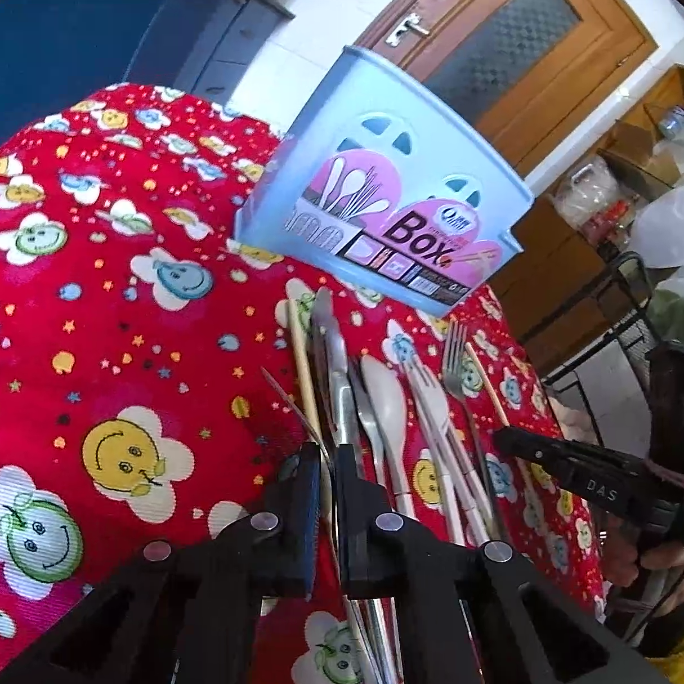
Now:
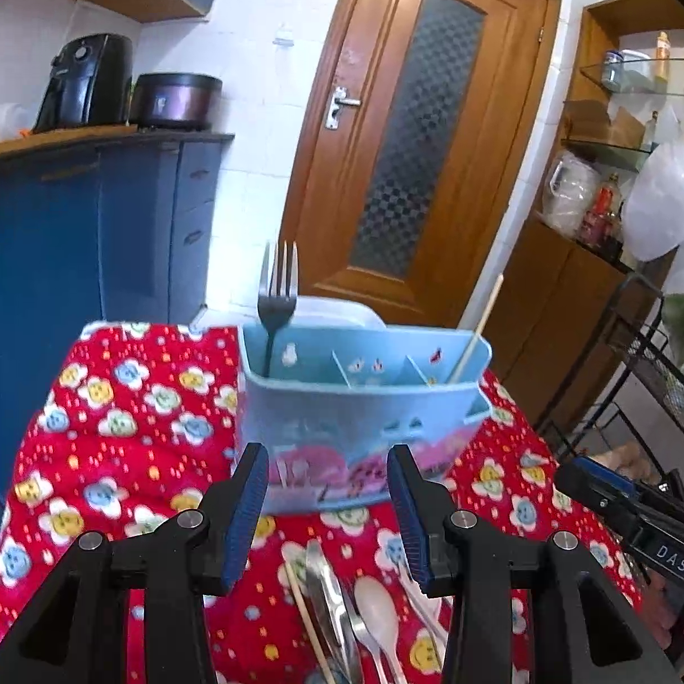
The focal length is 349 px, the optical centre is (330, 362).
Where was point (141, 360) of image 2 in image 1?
[165, 113]
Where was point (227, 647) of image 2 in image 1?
[180, 377]
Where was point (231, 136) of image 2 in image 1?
[292, 15]
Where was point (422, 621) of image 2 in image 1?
[427, 438]
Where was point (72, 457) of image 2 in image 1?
[62, 146]
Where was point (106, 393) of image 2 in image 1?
[119, 121]
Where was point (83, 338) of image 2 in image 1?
[109, 88]
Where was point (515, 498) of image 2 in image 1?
[507, 370]
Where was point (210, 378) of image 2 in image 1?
[231, 149]
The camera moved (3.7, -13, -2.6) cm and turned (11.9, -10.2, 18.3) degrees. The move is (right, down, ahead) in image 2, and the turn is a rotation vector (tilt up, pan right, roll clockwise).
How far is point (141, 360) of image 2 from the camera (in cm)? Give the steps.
In image 1: (165, 113)
Lens distortion: too large to triangulate
Depth ≈ 34.7 cm
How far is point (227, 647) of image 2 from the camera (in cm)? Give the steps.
In image 1: (180, 377)
Lens distortion: too large to triangulate
Depth ≈ 15.5 cm
